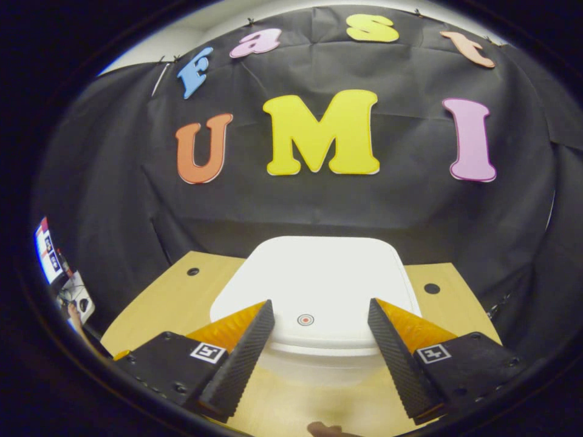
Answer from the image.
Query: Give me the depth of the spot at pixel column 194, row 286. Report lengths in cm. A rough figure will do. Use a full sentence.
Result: The camera is separated from the spot at pixel column 194, row 286 by 60 cm.
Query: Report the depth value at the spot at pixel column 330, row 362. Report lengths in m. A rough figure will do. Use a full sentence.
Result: The distance between the lens and the spot at pixel column 330, row 362 is 0.12 m.
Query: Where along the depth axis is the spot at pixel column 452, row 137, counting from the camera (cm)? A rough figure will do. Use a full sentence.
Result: The spot at pixel column 452, row 137 has a depth from the camera of 36 cm.
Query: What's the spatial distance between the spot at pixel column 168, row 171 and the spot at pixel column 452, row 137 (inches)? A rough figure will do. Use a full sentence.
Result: The 3D distance between the spot at pixel column 168, row 171 and the spot at pixel column 452, row 137 comes to 42 in.
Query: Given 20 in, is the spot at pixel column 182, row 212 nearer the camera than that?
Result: No.
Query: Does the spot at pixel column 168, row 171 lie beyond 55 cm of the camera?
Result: Yes.
